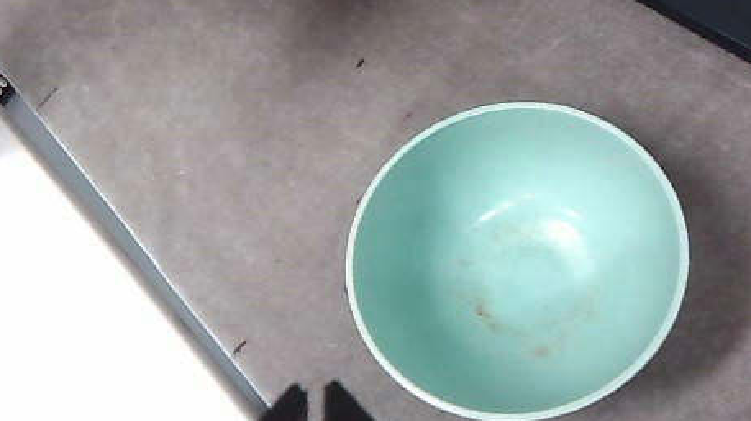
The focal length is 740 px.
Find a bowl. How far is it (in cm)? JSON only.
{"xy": [518, 248], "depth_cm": 31.9}
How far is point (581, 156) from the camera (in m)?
0.294
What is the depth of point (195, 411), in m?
0.353
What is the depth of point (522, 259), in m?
0.317
